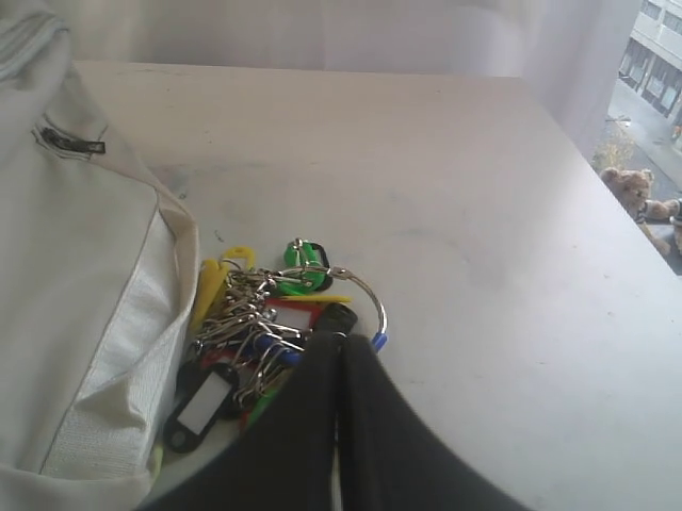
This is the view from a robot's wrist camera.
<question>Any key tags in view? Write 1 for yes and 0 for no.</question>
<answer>1</answer>
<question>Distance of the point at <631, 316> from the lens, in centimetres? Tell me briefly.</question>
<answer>The depth is 35.8 cm.</answer>
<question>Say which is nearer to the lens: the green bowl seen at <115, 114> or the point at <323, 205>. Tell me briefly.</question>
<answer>I can't answer that: there isn't a green bowl in the photo.</answer>
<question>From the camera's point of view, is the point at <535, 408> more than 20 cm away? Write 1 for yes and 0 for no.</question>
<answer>1</answer>
